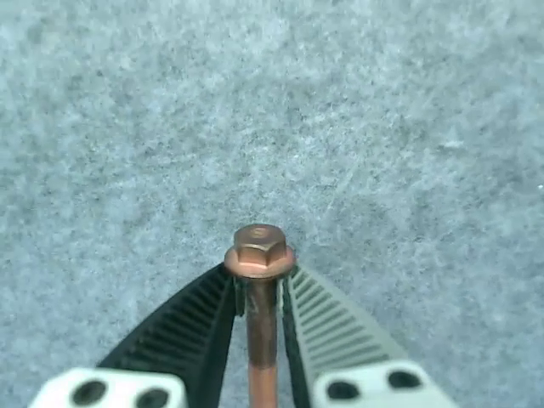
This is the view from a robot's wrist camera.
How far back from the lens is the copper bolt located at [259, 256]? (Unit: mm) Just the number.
106
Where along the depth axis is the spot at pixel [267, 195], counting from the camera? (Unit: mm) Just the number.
147
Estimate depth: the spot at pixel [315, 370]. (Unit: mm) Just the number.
77
